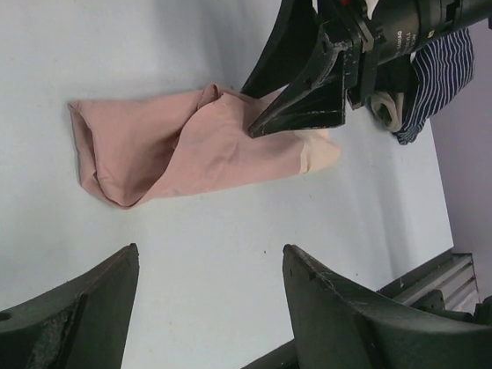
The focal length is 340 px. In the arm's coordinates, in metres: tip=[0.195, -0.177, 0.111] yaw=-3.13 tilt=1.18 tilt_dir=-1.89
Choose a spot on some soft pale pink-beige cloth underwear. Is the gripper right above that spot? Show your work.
Soft pale pink-beige cloth underwear: pixel (181, 143)
Going straight down, the gripper lands at: (112, 260)
Error right in the picture ≈ 0.039 m
Error up in the picture ≈ 0.086 m
Picture right, in the arm's axes = (cos(yaw), sin(yaw)) = (cos(-3.13), sin(-3.13)) = (-1.000, -0.012)
Picture up, in the arm's axes = (-sin(yaw), cos(yaw)) = (0.012, -1.000)
Move = error right × picture right + error up × picture up = 0.039 × (-1.000, -0.012) + 0.086 × (0.012, -1.000) = (-0.038, -0.086) m
Goal = tip + move = (0.195, -0.177) + (-0.038, -0.086) = (0.157, -0.263) m
Distance to move = √((-0.038)² + (-0.086)²) = 0.094 m
Lined up (within 0.02 m)? 0.094 ≥ 0.02, so no
